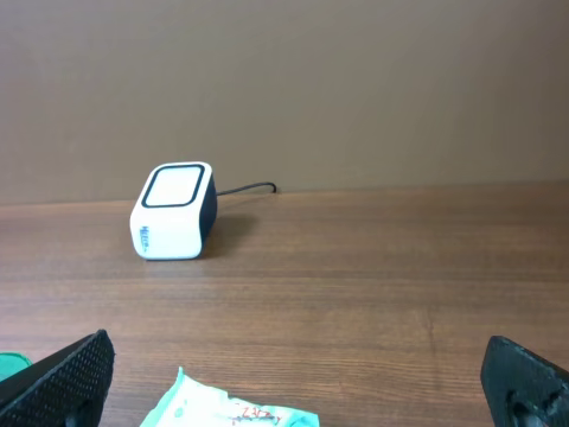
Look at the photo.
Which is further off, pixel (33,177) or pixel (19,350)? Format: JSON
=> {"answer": "pixel (33,177)"}
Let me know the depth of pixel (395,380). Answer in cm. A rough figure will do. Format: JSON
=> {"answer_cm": 29}
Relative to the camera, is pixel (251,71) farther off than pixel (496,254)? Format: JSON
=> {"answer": true}
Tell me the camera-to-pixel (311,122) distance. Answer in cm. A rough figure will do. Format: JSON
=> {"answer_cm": 59}
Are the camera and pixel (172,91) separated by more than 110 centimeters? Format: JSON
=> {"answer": false}
